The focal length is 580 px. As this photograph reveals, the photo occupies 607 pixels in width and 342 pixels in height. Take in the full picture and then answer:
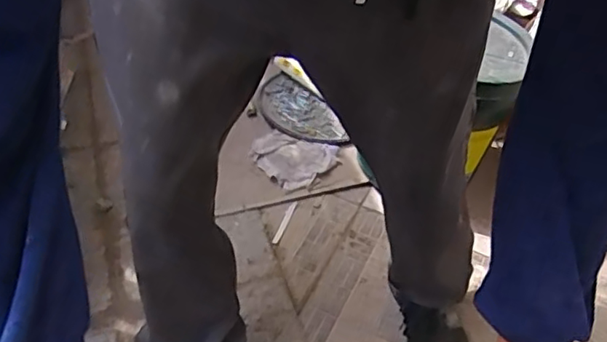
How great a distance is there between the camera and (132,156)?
57.4 cm

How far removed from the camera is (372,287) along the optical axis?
42.61 inches

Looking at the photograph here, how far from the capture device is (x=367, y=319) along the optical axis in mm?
1037

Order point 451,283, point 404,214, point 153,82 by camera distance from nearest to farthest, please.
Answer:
1. point 153,82
2. point 404,214
3. point 451,283

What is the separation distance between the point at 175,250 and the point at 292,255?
0.50 metres

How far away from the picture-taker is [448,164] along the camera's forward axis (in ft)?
2.21

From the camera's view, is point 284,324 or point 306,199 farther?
point 306,199

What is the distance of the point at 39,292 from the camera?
1.066ft

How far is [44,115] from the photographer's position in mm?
305

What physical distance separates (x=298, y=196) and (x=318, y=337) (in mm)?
316

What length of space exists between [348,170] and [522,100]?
34.24 inches

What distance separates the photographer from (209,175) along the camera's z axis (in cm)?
64.2

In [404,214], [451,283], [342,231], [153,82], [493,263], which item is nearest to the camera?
[493,263]

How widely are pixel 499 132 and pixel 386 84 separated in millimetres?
535

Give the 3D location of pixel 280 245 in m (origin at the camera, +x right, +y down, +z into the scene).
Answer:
(-0.045, 0.146, 1.137)

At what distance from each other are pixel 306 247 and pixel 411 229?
427 mm

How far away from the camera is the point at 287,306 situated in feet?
3.44

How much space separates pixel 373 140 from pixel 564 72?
1.187 feet

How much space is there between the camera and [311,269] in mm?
1104

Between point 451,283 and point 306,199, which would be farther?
point 306,199

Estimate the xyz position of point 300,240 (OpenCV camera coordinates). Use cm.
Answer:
(-0.6, 13.8, 114.8)

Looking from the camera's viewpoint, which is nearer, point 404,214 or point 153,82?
point 153,82

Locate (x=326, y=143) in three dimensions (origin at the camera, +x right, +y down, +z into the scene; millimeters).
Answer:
(51, -61, 1299)
